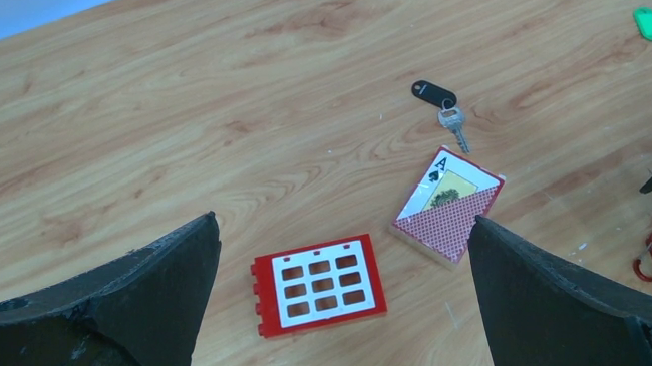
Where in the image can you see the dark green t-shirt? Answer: No dark green t-shirt visible.
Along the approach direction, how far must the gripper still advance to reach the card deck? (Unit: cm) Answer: 13.5
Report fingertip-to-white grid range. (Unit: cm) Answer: 20.4
